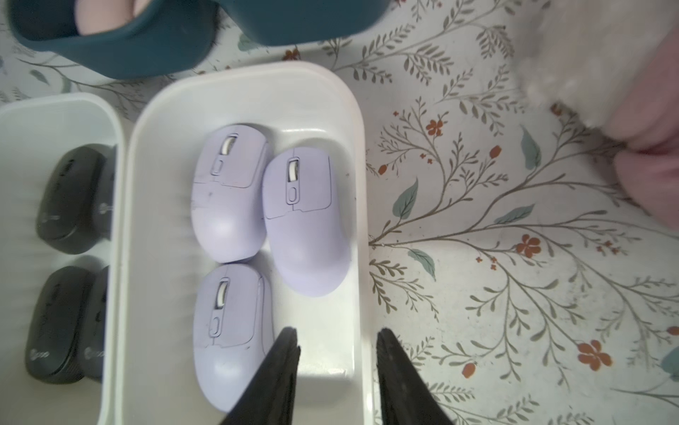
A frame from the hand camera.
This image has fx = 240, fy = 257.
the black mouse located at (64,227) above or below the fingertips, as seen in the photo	Above
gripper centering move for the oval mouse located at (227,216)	Left: 8.4 cm, up: 0.2 cm
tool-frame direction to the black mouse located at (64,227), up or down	Down
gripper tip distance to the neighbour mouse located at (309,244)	8.5 cm
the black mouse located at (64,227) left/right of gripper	Left
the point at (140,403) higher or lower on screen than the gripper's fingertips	Lower
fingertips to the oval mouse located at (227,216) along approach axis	9.6 cm
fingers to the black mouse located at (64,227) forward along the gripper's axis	12.7 cm
